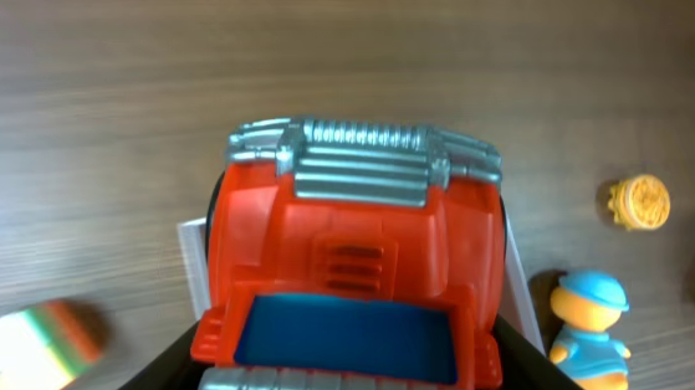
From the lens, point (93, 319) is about 27.7 centimetres away.
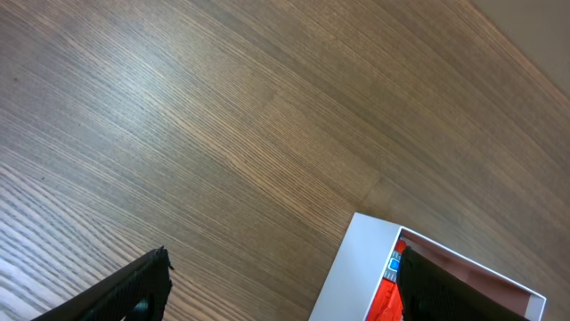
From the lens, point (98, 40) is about 29.5 centimetres away.
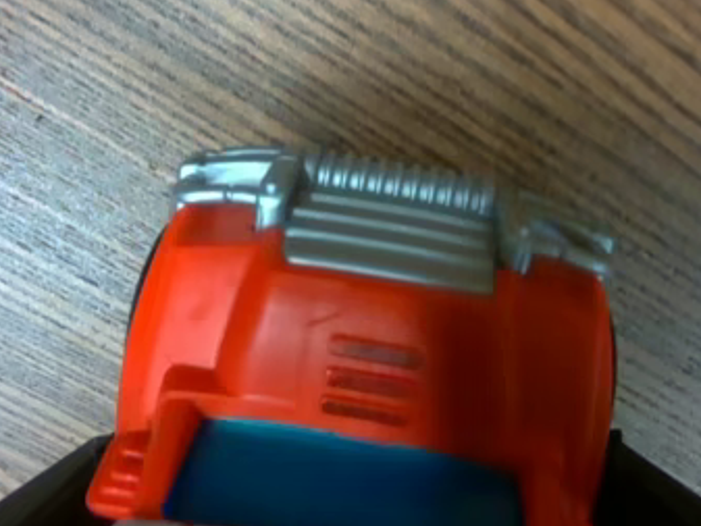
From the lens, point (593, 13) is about 9.6 centimetres away.
